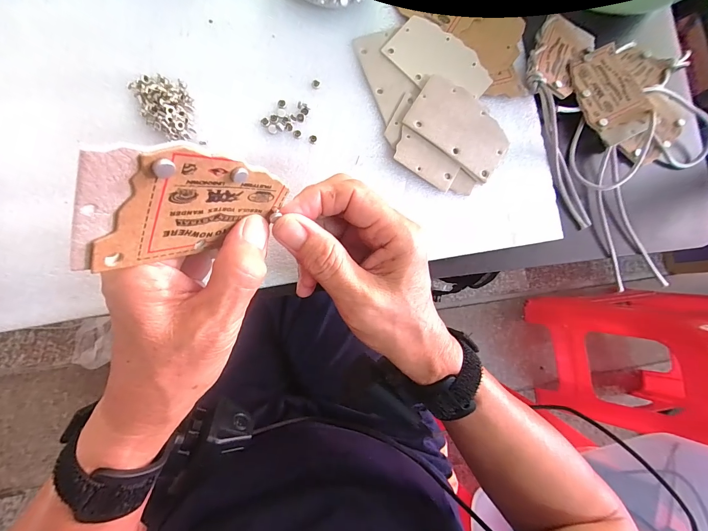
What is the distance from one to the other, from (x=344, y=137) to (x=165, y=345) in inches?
7.56

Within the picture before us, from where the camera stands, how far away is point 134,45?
239mm

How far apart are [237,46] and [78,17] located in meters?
0.111

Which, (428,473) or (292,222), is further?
(428,473)

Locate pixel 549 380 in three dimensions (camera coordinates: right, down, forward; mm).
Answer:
(633, 373, 1054)

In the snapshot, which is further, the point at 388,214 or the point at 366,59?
the point at 366,59

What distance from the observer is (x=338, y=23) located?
0.267 metres

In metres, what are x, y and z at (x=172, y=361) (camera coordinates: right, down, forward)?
(-0.082, 0.043, 0.148)

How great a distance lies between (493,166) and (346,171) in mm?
121

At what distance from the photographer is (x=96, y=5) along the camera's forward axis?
23.8cm

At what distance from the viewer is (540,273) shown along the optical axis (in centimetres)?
114.6

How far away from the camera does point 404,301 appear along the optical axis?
17.7cm

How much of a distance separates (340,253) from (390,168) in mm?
119

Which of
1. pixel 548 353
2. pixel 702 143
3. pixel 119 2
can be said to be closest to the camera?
pixel 119 2

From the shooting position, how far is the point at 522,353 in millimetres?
1085

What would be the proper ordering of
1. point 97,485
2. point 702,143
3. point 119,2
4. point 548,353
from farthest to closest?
point 548,353, point 702,143, point 119,2, point 97,485

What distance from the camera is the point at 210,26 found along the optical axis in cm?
25.1

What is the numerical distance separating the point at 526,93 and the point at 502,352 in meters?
0.957

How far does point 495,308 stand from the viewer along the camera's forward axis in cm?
107.4

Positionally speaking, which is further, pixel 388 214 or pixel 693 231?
pixel 693 231

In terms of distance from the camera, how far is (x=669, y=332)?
2.375 feet

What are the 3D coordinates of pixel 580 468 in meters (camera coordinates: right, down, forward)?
(0.170, 0.153, 0.245)

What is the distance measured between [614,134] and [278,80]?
0.293m
